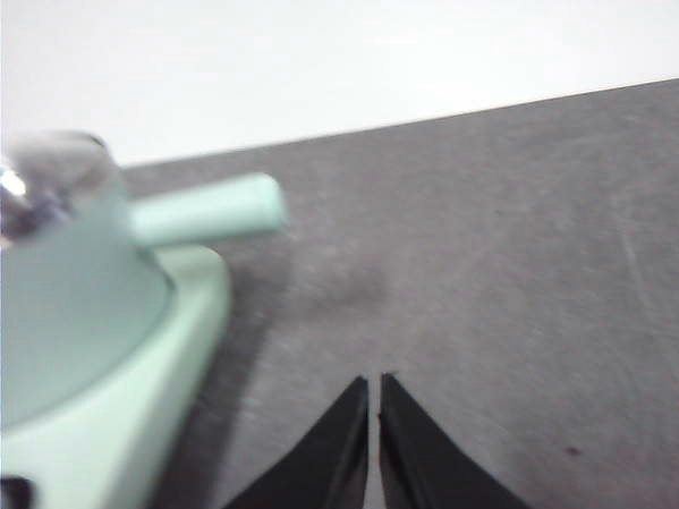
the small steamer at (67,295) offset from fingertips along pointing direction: 11.6 cm
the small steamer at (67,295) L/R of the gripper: Left
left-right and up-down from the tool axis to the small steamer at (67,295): 14.3 cm to the left, 2.6 cm down
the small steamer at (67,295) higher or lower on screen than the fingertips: Higher
